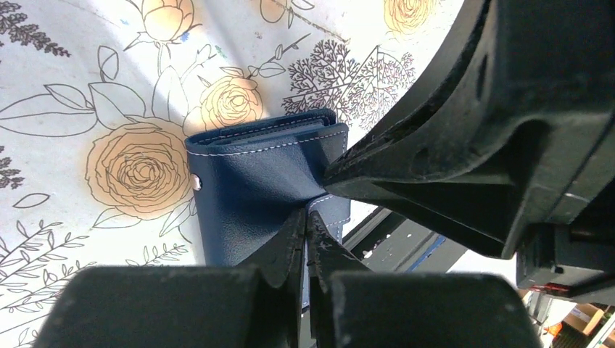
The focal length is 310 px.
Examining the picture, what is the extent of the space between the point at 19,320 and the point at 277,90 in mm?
134

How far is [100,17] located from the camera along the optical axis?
9.3 cm

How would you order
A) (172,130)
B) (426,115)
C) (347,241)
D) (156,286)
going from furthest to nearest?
1. (347,241)
2. (172,130)
3. (426,115)
4. (156,286)

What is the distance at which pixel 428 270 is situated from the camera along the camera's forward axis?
11.65 inches

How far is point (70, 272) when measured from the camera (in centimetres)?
11.9

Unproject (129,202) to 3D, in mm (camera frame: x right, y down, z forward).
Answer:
(-70, 10, 121)

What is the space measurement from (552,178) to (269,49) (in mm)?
107

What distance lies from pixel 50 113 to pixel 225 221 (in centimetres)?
6.8

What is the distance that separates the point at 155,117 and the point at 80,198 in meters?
0.039

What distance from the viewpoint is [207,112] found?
123 mm

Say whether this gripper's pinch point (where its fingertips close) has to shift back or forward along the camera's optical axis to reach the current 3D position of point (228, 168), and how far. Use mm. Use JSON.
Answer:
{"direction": "back", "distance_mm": 29}

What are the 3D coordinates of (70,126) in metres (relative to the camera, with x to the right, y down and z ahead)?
(-0.078, -0.017, 0.100)

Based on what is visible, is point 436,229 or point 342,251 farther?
point 436,229

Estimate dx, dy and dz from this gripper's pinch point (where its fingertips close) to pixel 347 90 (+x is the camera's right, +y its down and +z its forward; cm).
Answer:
(2.1, -6.2, 0.7)

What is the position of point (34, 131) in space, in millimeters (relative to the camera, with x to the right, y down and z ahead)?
(-85, -14, 96)

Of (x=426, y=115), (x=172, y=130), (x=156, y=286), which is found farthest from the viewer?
(x=172, y=130)

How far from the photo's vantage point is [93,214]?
0.115 meters

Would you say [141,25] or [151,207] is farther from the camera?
[151,207]

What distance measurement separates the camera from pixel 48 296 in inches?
4.67

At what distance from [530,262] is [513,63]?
2.52 inches

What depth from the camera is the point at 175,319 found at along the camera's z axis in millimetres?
31

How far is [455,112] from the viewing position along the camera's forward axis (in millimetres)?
63

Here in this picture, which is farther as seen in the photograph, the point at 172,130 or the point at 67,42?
the point at 172,130

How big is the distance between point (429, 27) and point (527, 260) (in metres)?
0.135

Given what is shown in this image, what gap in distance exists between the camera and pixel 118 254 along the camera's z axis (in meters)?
0.127

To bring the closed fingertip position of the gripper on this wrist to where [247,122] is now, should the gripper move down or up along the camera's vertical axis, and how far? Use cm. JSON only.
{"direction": "up", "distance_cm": 4.2}

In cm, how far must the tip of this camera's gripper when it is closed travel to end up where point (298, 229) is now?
3.4
